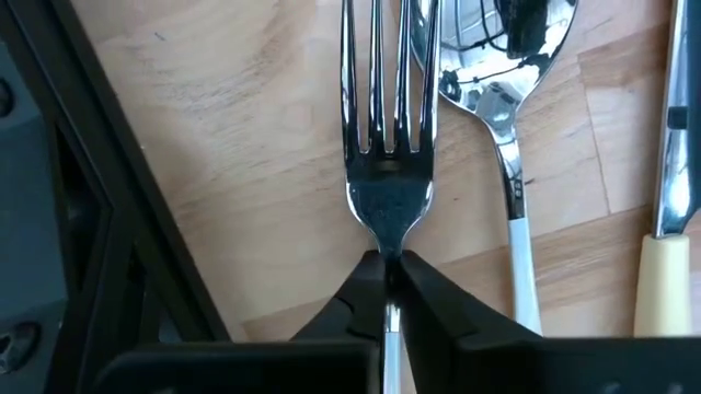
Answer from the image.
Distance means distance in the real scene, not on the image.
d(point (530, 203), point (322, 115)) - 6.6 centimetres
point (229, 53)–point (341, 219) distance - 5.7 centimetres
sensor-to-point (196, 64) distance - 9.9 centimetres
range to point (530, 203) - 10.4 centimetres
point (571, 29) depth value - 9.1 centimetres
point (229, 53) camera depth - 9.7 centimetres
